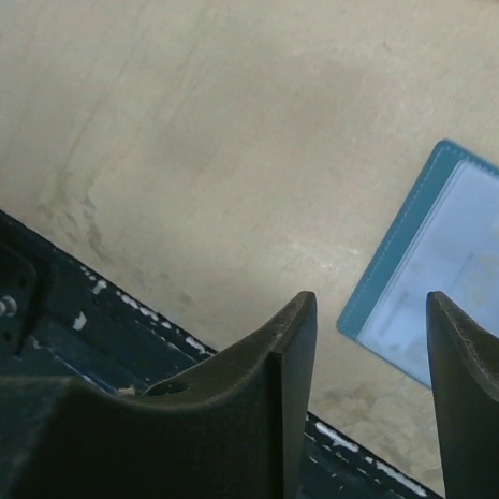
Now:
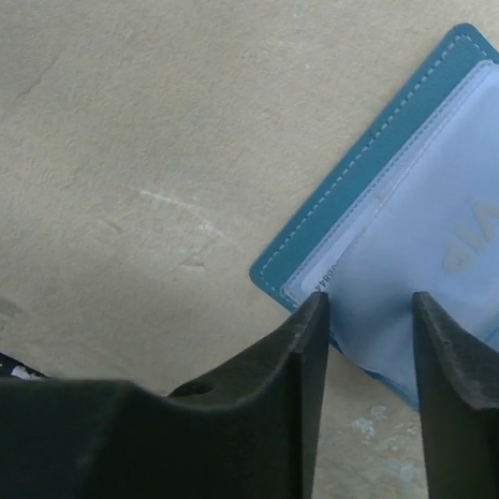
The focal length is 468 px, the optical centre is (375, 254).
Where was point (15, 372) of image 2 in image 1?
[187, 340]
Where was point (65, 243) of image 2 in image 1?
[217, 258]
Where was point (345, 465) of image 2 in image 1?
[388, 421]
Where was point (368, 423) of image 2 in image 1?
[403, 389]
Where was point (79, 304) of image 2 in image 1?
[224, 297]
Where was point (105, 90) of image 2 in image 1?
[241, 165]
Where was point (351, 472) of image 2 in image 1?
[393, 428]
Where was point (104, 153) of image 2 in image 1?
[240, 202]
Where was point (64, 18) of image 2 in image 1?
[222, 127]
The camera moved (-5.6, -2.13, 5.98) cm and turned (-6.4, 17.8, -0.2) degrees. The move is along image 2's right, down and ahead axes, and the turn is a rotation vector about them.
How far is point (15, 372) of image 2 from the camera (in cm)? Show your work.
In image 1: (187, 340)
Lens distortion: too large to triangulate
Depth by eye ≈ 16.5 cm
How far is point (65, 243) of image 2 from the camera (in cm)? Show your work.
In image 1: (217, 258)
Lens distortion: small
Corrected for the turn = (217, 258) rotated by (6.4, -17.8, 0.2) degrees = (28, 200)
Shift in y = 200 − 243 = -43 px
Pixels from centre = 200 − 254 = -54 px
Depth = (focal length × move down − pixels from centre × move ahead) ÷ shift = (468 × (-2.13) − (-54) × 5.98) ÷ (-43) = (-996.84 − (-322.92)) ÷ (-43) = -673.92 ÷ (-43) = 15.7 cm
